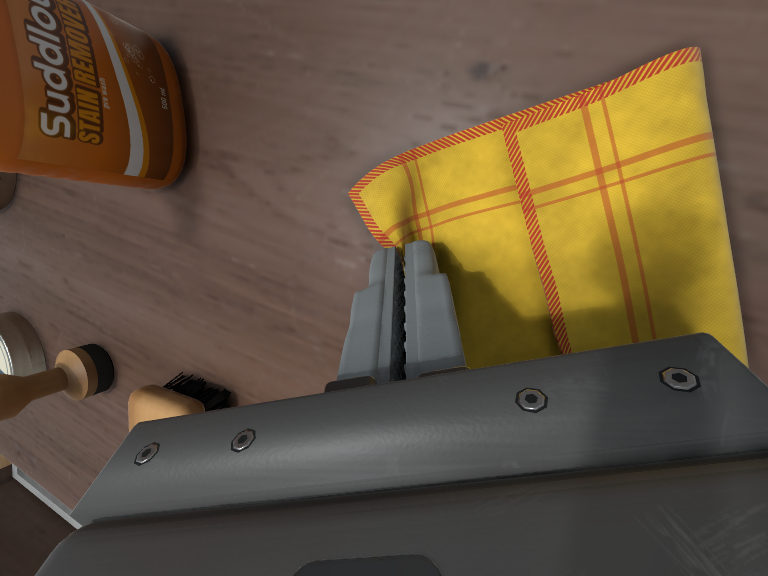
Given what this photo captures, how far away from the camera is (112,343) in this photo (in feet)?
0.837

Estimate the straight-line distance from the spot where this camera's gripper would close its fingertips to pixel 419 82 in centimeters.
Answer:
7.8

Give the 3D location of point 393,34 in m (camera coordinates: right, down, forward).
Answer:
(0.004, -0.109, 0.155)

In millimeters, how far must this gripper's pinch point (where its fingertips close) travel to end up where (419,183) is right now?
37

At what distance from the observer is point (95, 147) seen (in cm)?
16.2

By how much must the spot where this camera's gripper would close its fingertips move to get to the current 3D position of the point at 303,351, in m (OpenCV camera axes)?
(-0.053, 0.044, 0.043)

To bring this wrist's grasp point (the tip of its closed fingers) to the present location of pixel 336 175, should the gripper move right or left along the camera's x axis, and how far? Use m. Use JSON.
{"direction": "left", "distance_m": 0.032}

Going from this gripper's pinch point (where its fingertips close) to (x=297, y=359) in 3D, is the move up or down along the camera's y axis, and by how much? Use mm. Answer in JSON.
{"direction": "down", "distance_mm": 49}

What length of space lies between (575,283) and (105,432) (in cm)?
33.3

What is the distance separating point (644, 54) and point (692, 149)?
3.8 cm

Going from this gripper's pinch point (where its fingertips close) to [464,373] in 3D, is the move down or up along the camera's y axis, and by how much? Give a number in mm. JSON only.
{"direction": "down", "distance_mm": 25}

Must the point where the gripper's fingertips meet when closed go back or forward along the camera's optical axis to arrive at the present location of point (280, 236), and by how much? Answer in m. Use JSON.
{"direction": "forward", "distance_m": 0.038}

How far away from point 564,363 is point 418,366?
35 mm

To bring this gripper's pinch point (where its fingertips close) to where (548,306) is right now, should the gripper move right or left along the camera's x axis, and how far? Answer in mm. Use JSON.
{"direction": "right", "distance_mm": 54}

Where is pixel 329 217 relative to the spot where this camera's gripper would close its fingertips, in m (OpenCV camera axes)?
(-0.036, -0.025, 0.026)

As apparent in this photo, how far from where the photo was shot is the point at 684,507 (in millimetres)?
39

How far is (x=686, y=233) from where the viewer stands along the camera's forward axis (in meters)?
0.119

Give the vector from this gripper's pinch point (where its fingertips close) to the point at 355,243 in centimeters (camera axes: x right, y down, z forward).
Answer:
(-2.3, -1.2, 2.3)

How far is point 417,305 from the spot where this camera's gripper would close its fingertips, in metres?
0.047

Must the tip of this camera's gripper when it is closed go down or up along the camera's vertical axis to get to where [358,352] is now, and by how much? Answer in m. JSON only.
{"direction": "down", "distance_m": 0.027}
